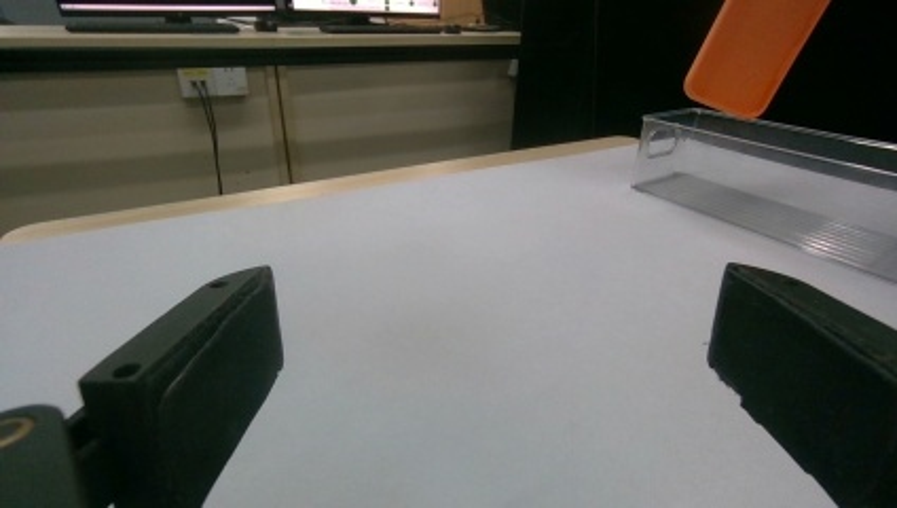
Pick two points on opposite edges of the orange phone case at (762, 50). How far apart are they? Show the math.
Physical size ≈ 7.3 cm
Endpoints: (715, 23), (790, 67)
Size in pixels = sqrt((790 - 715)^2 + (67 - 23)^2) = 87 px
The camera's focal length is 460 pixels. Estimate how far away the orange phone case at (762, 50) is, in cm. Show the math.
Distance = focal length * physical size / size in pixels = 460 * 7.3 / 87 = 38.6 cm
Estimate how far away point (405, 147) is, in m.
1.734
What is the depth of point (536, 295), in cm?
29.6
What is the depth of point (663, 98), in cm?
132.3
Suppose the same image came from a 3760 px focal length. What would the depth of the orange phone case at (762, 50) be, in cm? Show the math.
Distance = focal length * physical size / size in pixels = 3760 * 7.3 / 87 = 315.5 cm
